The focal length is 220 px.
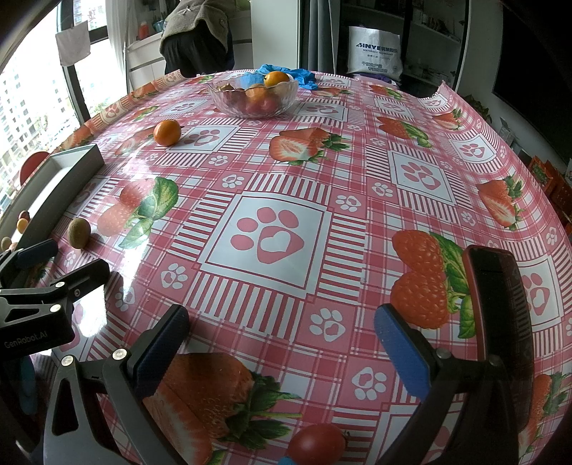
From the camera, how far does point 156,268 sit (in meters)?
0.129

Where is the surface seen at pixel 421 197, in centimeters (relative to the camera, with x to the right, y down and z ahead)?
(12.7, -4.3, 16.6)

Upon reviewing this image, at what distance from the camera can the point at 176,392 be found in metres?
0.085

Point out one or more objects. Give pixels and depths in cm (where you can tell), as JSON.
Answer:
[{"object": "brown fruit", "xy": [78, 233]}, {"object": "tray", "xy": [60, 189]}, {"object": "red tomato", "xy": [316, 444]}, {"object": "tangerine", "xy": [167, 132], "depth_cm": 20.7}]

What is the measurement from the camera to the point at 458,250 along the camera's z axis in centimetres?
13.3

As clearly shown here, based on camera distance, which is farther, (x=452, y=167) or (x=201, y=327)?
(x=452, y=167)

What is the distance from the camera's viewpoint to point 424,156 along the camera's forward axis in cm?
21.0

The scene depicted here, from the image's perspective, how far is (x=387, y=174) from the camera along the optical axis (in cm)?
18.4

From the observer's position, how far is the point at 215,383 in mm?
90

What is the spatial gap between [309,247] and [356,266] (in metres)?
0.032

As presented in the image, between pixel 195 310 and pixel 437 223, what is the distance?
0.626 feet

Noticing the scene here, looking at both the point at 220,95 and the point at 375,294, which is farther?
the point at 220,95

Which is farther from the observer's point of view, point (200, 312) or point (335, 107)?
point (335, 107)

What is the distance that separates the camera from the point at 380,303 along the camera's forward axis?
11.4 centimetres

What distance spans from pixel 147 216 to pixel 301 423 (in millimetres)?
179

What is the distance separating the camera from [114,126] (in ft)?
1.061

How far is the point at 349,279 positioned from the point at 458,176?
214 millimetres

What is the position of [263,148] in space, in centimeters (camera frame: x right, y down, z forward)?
(-1.7, -9.6, 20.6)
